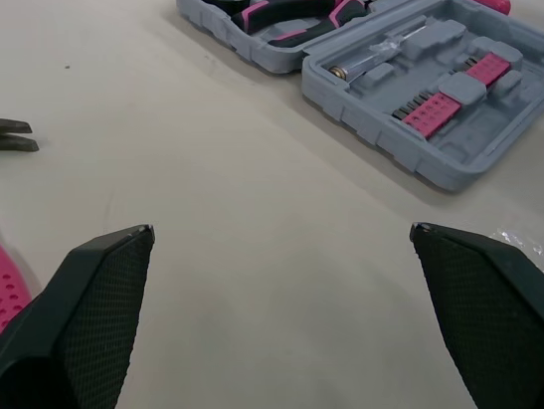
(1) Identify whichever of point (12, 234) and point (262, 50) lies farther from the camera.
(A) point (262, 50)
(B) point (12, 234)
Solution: A
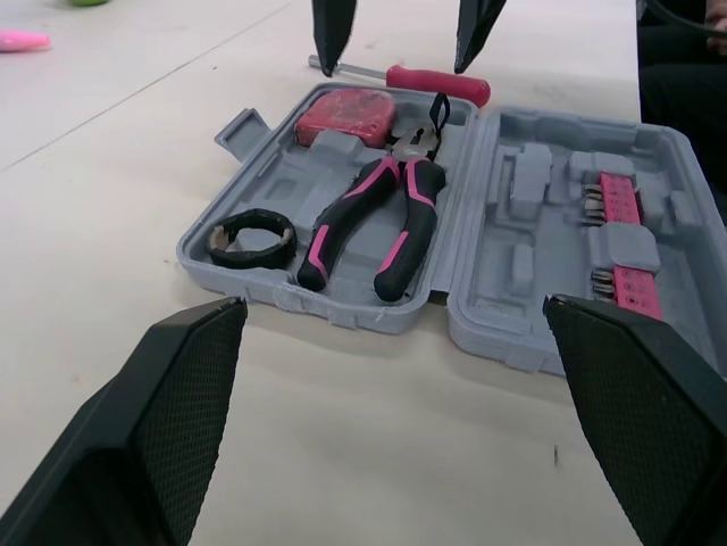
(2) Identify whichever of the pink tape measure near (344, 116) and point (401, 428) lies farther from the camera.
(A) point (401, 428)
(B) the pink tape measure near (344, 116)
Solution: B
